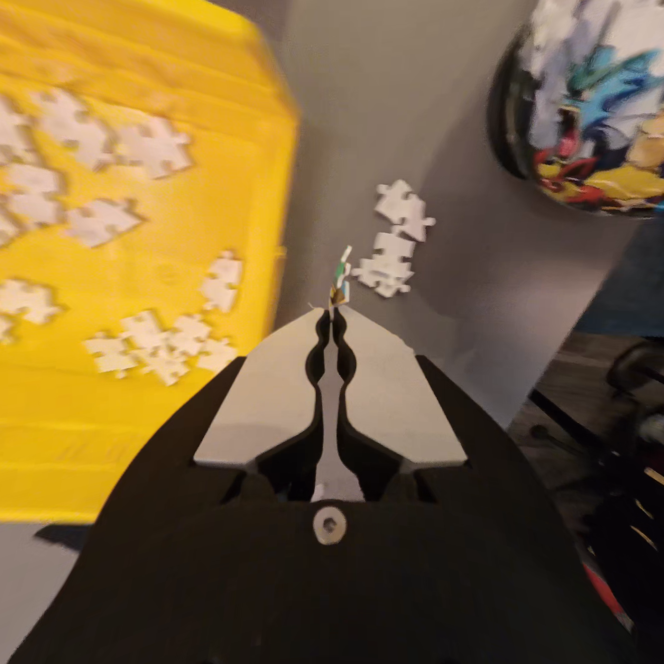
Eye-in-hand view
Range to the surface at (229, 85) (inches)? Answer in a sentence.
From where the picture was taken, the surface at (229, 85) is about 4 inches away.
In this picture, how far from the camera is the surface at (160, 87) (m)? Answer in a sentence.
The surface at (160, 87) sits 0.12 metres from the camera.
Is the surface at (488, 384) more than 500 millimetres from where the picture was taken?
No.
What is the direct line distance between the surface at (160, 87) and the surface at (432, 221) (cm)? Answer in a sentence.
The Euclidean distance from the surface at (160, 87) to the surface at (432, 221) measures 17 centimetres.
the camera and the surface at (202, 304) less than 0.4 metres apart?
Yes.
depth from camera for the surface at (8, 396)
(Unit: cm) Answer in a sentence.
The surface at (8, 396) is at a depth of 19 centimetres.
